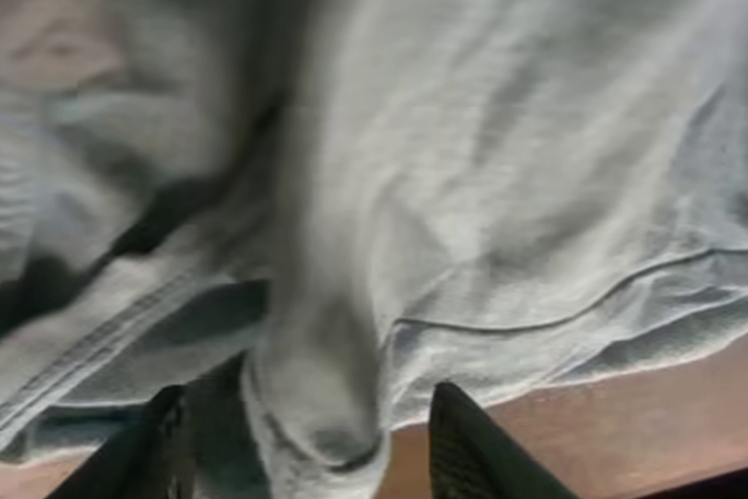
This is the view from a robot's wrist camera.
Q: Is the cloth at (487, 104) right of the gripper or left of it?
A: right
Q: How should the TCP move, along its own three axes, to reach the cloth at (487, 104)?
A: right: 0.027 m; up: 0.046 m; forward: 0.017 m
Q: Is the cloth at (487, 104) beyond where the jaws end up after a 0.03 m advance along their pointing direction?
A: nope
